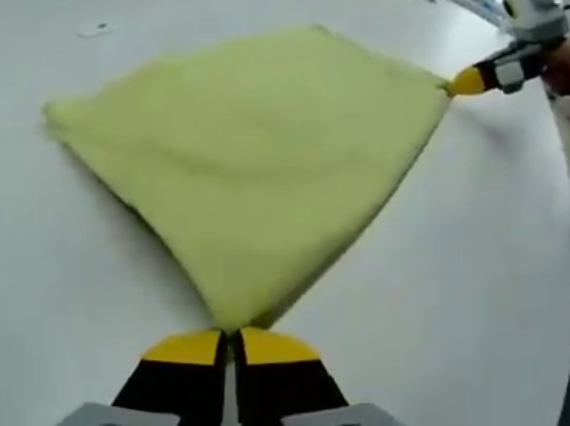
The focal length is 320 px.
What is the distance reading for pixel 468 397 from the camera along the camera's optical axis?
135mm

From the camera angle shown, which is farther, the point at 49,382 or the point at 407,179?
the point at 407,179

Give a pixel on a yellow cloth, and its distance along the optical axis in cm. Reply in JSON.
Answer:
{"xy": [265, 148], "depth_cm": 20.2}

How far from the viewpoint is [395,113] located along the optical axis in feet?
0.911

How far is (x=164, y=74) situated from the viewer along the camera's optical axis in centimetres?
24.0

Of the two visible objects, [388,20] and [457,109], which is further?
[388,20]

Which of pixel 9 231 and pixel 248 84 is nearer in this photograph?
pixel 9 231

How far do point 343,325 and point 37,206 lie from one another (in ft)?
0.586

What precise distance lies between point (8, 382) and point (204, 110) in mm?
209

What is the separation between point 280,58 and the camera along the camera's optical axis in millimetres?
299

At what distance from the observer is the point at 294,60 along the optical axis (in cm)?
30.2

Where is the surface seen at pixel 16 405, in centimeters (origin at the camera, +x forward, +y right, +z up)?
(8.4, -10.9, -8.9)

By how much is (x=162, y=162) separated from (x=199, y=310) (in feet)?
0.284

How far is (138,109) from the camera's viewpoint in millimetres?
207

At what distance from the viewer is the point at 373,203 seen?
0.657 feet

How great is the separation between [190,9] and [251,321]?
42.8cm

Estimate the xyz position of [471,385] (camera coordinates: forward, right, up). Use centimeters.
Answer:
(13.9, 10.7, -9.6)

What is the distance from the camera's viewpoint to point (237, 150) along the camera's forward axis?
0.194 m
